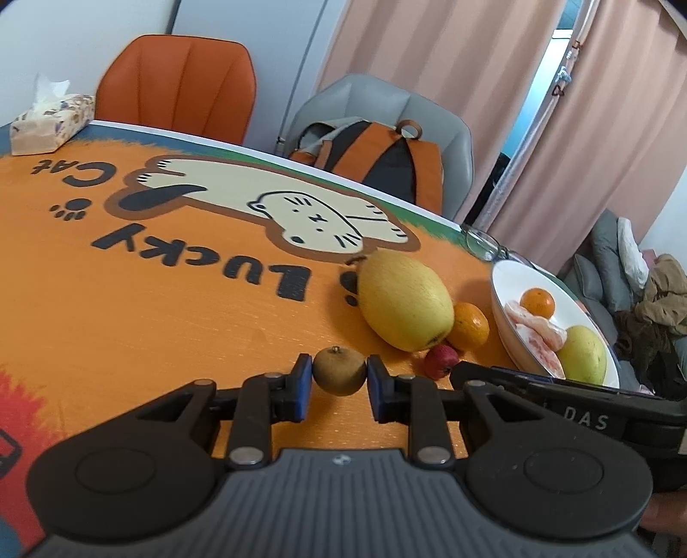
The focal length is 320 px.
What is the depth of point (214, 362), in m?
0.170
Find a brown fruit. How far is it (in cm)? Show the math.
Position in the image: (339, 371)
Edges: (339, 346), (339, 395)
Apparent span = 395 - 346 = 49 px
Physical span ≈ 2.3 cm
Depth = focal length × physical span / apparent span = 320 × 2.3 / 49 = 15.0 cm
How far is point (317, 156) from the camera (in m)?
0.645
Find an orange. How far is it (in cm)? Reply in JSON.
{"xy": [468, 334], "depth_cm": 23.2}
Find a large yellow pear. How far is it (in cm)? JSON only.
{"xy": [404, 299], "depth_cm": 19.6}
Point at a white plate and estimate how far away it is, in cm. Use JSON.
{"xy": [511, 277], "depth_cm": 32.9}
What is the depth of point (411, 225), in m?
0.409
